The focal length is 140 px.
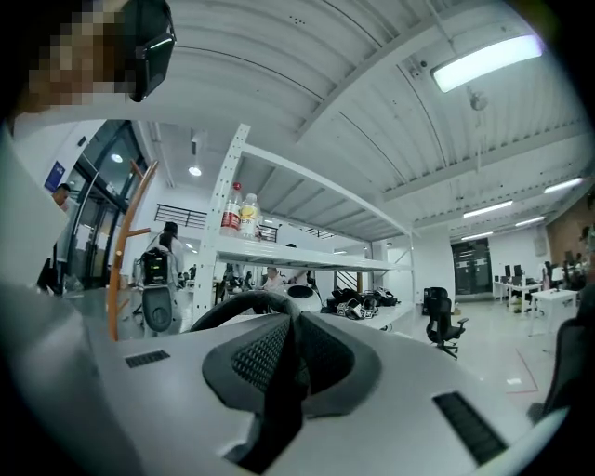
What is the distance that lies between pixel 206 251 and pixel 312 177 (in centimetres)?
57.6

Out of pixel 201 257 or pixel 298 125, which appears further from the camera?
pixel 298 125

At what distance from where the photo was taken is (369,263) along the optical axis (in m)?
0.80

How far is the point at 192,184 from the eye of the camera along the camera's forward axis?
4.63m

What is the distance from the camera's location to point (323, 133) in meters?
1.30

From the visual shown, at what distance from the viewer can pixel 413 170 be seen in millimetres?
1623

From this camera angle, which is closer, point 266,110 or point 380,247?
point 266,110

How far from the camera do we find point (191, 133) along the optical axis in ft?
8.38

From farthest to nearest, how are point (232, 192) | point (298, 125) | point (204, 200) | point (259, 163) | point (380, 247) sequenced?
1. point (204, 200)
2. point (380, 247)
3. point (298, 125)
4. point (259, 163)
5. point (232, 192)

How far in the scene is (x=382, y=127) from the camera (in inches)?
44.10

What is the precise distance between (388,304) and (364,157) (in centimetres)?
174.8

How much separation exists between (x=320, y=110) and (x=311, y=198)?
2.932ft

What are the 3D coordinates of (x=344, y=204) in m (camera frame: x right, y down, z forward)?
(0.310, -0.241, 0.911)

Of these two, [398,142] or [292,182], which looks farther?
[398,142]

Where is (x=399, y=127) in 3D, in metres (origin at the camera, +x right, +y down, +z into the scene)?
(1.074, -1.195, 1.069)

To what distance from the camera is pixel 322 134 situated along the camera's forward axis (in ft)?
4.31

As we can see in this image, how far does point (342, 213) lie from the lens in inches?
41.59

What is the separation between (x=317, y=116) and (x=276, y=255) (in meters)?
1.28

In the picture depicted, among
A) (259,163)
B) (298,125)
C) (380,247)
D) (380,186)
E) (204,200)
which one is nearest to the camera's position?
(259,163)

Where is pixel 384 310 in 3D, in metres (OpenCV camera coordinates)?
(0.733, 0.610, 1.019)

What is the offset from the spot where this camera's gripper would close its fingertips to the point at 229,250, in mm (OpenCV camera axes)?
(-208, -19, 302)

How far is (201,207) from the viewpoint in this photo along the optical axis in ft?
15.75

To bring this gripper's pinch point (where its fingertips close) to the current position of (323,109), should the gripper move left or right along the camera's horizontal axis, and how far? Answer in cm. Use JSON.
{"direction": "right", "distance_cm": 21.6}

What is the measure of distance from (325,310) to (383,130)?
6.156ft

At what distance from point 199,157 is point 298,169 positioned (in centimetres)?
462.1

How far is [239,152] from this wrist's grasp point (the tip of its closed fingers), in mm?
583

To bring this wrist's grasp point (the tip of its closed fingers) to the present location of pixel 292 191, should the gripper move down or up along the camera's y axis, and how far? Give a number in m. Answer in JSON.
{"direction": "up", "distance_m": 0.337}
